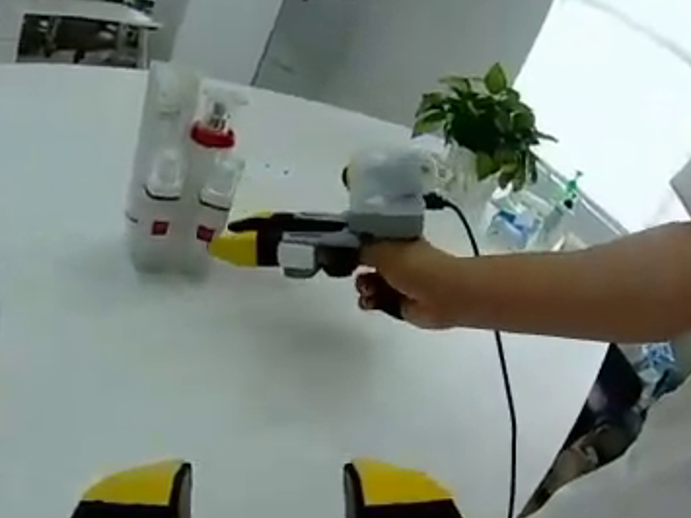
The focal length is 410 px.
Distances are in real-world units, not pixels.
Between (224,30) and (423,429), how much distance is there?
9.093ft

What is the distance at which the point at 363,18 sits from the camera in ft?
9.230

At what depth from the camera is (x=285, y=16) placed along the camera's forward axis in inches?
126.29

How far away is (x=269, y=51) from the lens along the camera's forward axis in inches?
131.85

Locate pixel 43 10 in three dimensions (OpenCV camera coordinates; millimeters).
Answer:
(-1533, -1405, 1476)

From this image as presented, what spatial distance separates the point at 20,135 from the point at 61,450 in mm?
475

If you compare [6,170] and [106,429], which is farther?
[6,170]

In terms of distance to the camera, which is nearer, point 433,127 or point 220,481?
point 220,481

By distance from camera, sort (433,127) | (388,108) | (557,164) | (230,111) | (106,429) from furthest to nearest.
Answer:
1. (388,108)
2. (557,164)
3. (433,127)
4. (230,111)
5. (106,429)

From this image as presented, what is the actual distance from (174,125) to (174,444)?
0.255m

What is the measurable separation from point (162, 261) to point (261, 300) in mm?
103

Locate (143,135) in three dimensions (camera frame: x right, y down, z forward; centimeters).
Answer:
(-16.8, -10.9, 31.0)

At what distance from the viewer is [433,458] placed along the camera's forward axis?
12.89 inches

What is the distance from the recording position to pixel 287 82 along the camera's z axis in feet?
10.902

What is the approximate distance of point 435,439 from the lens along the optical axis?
1.143ft

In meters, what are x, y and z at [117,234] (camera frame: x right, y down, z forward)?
(-0.226, -0.026, 0.367)

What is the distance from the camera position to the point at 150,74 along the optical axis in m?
0.286

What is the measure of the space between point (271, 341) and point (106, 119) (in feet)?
1.624

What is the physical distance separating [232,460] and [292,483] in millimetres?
45

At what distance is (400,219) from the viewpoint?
0.331 metres

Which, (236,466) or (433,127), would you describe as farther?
(433,127)

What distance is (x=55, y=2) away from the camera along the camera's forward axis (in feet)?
5.751

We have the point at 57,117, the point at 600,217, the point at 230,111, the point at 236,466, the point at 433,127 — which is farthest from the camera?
the point at 600,217
